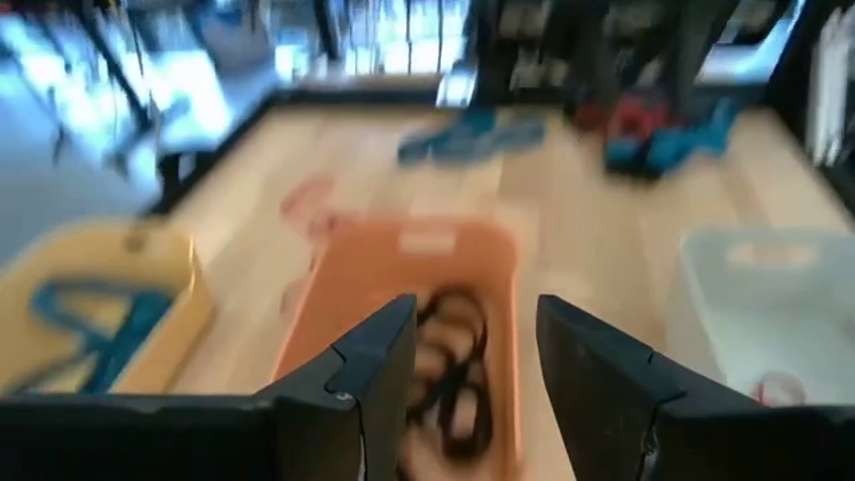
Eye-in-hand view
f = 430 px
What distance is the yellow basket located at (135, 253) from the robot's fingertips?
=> about 38.7 cm
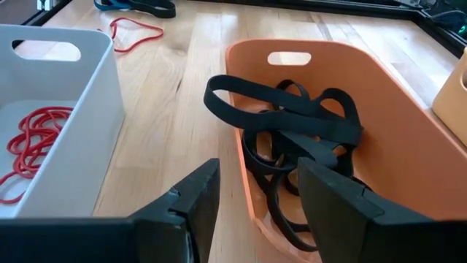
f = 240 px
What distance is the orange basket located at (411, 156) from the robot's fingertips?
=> about 15.0 cm
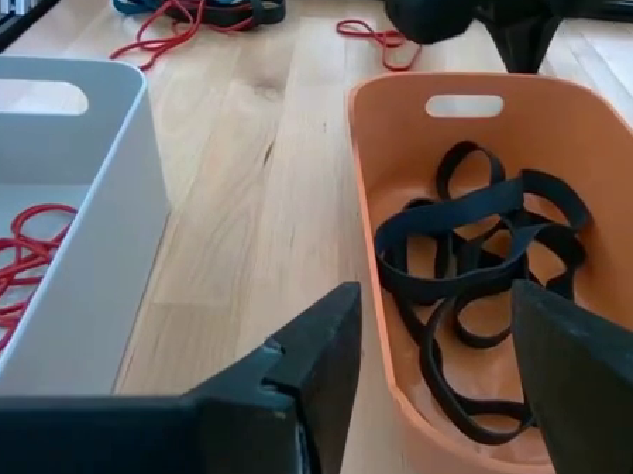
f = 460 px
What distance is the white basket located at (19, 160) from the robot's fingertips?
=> about 27.1 cm
